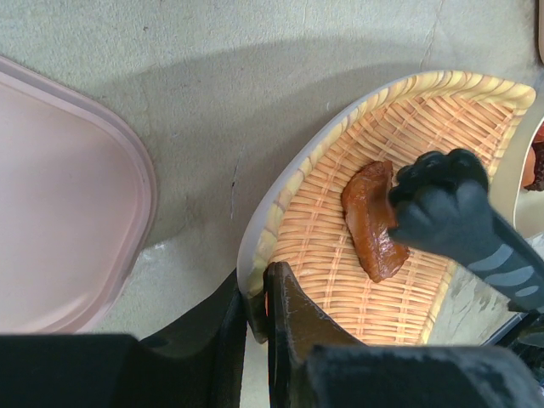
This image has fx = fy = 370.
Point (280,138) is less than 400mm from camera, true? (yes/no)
yes
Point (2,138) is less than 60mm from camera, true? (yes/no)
no
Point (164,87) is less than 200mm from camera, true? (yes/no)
yes
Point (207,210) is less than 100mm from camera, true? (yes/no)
no
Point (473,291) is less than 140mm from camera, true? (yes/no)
no
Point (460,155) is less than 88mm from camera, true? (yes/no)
no
